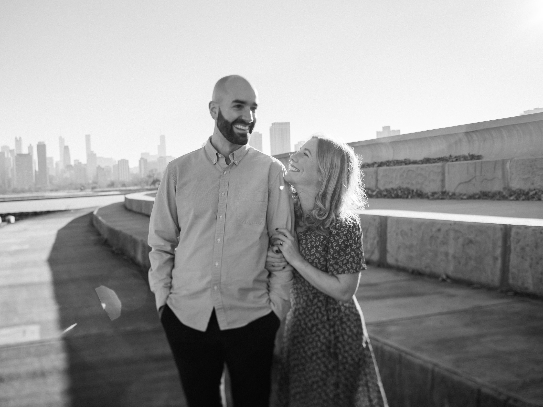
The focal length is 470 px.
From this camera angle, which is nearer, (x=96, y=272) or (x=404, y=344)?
(x=404, y=344)

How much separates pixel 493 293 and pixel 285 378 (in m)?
2.12

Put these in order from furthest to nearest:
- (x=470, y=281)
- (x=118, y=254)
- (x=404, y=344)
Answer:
1. (x=118, y=254)
2. (x=470, y=281)
3. (x=404, y=344)

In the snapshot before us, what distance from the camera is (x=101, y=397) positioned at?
311 centimetres

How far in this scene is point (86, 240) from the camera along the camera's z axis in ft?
37.8

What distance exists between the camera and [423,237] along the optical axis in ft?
13.7

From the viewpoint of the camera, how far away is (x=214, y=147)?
7.12ft

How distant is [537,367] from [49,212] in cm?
2621

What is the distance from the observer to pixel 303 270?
6.68 ft

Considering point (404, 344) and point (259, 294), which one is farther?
point (404, 344)

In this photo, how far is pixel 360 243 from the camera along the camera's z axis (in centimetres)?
214

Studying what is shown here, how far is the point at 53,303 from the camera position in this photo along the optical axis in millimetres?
5623

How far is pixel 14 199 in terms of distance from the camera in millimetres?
54277

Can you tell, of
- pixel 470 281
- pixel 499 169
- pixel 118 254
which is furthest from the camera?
pixel 118 254

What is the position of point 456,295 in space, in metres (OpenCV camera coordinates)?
(1.40, 0.69, 3.50)

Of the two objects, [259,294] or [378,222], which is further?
[378,222]

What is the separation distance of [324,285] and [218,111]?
35.3 inches

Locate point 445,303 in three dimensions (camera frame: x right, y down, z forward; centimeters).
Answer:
(124, 71, 330)

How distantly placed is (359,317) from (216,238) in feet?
2.42

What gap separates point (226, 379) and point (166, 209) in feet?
6.23

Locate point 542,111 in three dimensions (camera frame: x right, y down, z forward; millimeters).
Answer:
(4640, -1579, 7949)

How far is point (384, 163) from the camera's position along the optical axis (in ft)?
33.7

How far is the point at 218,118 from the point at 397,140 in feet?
30.1
